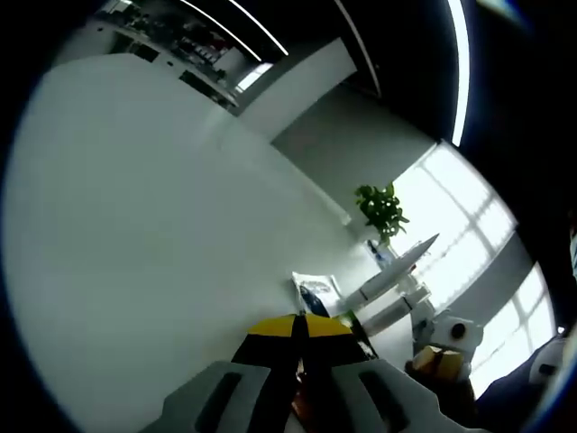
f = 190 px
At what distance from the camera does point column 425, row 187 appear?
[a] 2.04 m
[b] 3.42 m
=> a
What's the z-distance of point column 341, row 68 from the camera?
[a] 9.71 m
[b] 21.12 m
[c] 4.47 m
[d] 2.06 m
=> d
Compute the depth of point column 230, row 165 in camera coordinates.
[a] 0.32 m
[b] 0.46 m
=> a
